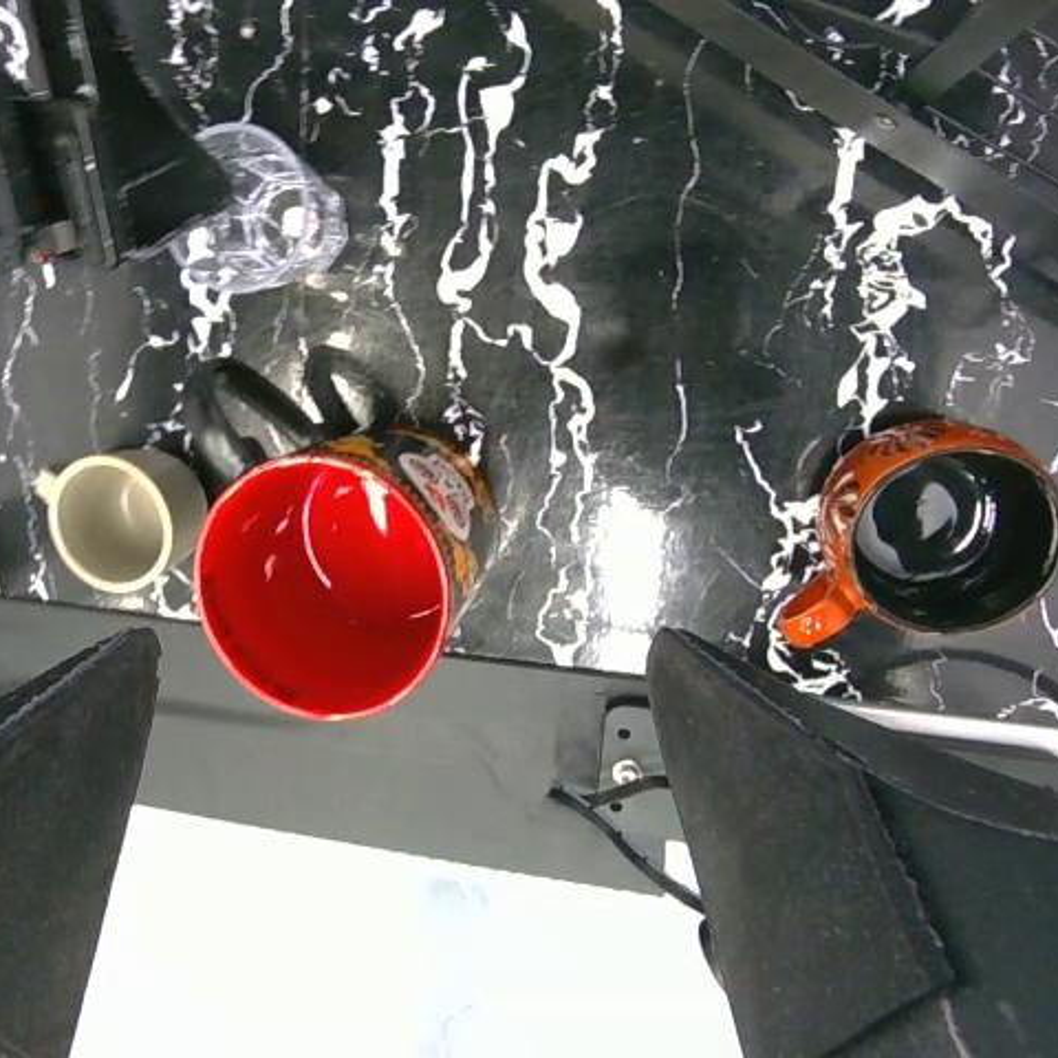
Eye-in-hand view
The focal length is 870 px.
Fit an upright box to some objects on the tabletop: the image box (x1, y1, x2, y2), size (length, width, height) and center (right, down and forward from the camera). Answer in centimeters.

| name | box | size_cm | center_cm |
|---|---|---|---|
| red mug | [185, 348, 496, 721] | [13.7, 10.7, 11.3] | [-7.2, -0.6, 36.6] |

